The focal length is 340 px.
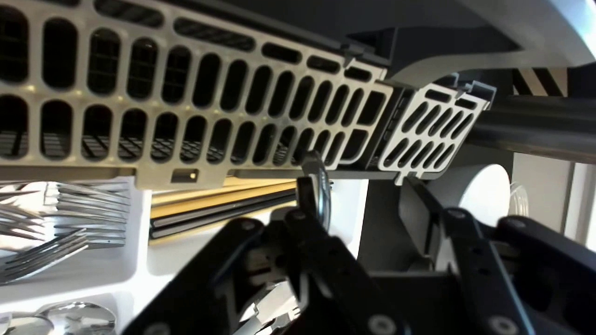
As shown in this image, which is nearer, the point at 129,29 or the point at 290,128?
the point at 129,29

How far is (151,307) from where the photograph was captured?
83 millimetres

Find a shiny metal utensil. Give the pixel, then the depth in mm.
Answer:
(324,190), 154 mm

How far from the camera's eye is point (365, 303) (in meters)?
0.074

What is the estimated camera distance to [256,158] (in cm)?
18.0

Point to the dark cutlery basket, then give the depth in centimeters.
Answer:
(153, 179), 15.1 centimeters

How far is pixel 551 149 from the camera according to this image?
0.467 metres

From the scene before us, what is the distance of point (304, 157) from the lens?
185 mm

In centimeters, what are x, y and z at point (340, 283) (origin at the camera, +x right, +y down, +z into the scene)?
(1.0, 2.8, 8.3)

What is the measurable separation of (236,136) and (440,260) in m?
0.106

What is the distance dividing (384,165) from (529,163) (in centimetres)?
61.7

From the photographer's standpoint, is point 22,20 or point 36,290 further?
point 36,290

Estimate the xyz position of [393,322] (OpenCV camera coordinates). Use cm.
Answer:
(1.9, 3.1, 6.9)

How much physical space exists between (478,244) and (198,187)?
122mm

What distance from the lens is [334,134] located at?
0.640 feet

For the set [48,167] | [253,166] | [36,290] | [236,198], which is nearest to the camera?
[48,167]

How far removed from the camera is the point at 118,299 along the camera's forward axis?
0.256 meters

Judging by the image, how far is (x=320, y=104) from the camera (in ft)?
0.598

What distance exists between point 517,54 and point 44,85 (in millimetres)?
187
